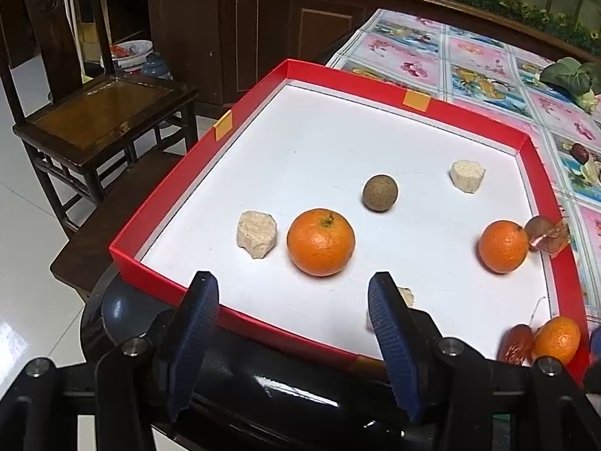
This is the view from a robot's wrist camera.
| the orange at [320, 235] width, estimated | 3 centimeters |
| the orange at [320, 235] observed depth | 16 centimeters |
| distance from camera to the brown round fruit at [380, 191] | 20 centimeters |
